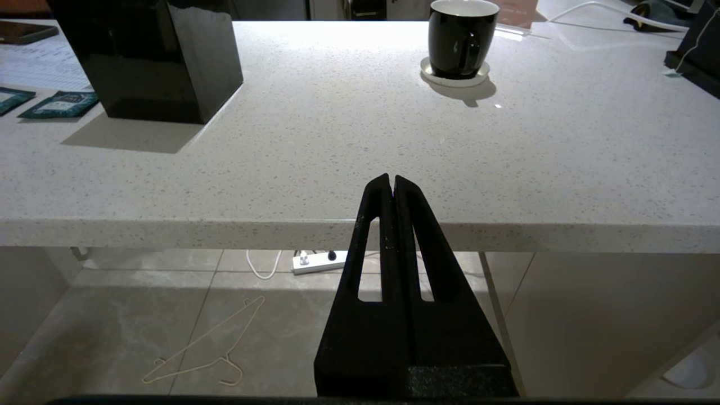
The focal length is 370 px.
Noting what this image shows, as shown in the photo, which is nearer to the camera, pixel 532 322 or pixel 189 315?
pixel 532 322

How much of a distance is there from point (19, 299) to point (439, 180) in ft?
4.656

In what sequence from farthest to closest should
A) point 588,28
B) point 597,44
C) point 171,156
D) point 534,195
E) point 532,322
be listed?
point 532,322
point 588,28
point 597,44
point 171,156
point 534,195

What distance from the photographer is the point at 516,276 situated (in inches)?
39.58

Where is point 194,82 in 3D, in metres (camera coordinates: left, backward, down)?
(0.191, -0.423, -0.147)

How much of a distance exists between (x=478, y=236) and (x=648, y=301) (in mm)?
431

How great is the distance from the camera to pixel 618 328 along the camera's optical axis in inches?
25.11

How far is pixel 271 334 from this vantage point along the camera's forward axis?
117.0cm

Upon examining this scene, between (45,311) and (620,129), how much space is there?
165.6 centimetres

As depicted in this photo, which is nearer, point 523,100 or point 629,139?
point 629,139

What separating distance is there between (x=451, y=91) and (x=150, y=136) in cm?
40.0

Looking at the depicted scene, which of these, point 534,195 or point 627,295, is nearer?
point 534,195

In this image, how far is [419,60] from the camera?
1.995 feet

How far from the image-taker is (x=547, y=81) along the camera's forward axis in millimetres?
548

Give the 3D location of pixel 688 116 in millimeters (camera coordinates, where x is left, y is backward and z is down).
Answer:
(-429, -468, -121)

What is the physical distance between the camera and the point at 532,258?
902 mm

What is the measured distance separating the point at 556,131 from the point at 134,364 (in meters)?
1.285

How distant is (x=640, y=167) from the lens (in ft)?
1.271

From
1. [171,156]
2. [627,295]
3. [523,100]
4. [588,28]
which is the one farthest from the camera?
[588,28]

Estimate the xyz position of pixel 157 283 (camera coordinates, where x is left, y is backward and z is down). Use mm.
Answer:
(733, -1325, 271)

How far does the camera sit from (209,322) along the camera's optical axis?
120.7cm

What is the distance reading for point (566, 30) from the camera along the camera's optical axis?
72.4 cm

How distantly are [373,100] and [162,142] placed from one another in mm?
271
